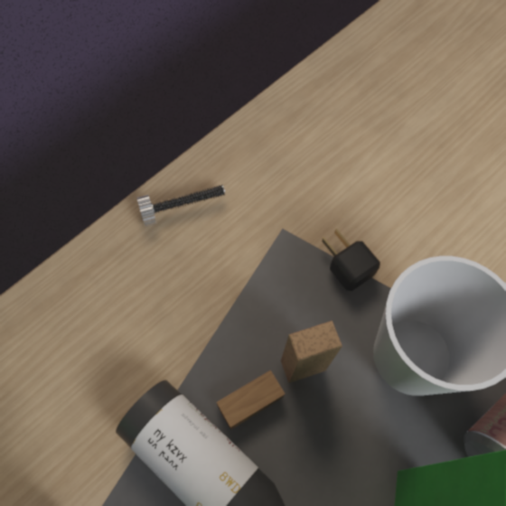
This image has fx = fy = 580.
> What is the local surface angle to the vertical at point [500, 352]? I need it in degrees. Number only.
8
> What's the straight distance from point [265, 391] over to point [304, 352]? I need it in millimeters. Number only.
63
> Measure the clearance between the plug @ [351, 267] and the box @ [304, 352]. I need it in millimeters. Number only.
51
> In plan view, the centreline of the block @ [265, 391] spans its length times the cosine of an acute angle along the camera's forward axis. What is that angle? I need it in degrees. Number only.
56
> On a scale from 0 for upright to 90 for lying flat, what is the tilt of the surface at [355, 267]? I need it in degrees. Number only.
90
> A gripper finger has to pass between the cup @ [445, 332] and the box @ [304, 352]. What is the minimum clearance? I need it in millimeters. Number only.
27
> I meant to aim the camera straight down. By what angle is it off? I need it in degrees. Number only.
23
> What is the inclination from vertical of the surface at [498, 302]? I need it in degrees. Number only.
8
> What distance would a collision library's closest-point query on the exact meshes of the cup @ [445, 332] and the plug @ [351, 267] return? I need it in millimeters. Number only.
32
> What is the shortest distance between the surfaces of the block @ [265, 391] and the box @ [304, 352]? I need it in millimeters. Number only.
9
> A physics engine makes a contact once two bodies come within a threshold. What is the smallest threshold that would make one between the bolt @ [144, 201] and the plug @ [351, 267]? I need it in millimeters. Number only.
86
